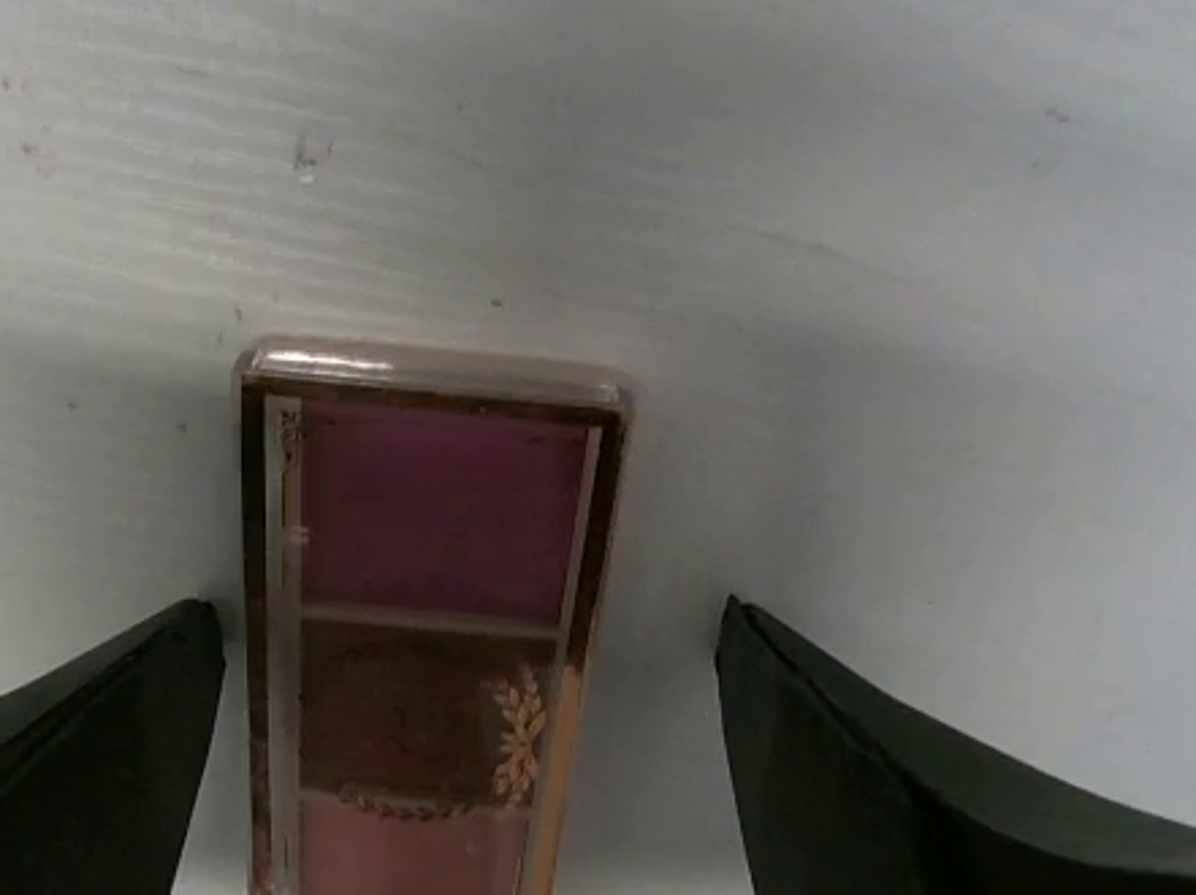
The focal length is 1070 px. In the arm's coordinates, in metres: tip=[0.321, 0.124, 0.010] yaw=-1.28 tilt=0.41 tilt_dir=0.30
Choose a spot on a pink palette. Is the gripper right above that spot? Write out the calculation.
Pink palette: pixel (424, 695)
Where the gripper would land: (468, 627)
Error right in the picture ≈ -0.006 m
Error up in the picture ≈ -0.009 m
Picture right, in the arm's axes = (cos(yaw), sin(yaw)) = (cos(-1.28), sin(-1.28)) = (0.287, -0.958)
Picture up, in the arm's axes = (-sin(yaw), cos(yaw)) = (0.958, 0.287)
Move = error right × picture right + error up × picture up = -0.006 × (0.287, -0.958) + (-0.009) × (0.958, 0.287) = (-0.010, 0.003) m
New position = tip + move = (0.321, 0.124) + (-0.010, 0.003) = (0.311, 0.127) m
Distance to move = √((-0.010)² + 0.003²) = 0.010 m
Lined up (within 0.02 m)? 0.010 < 0.02, so yes
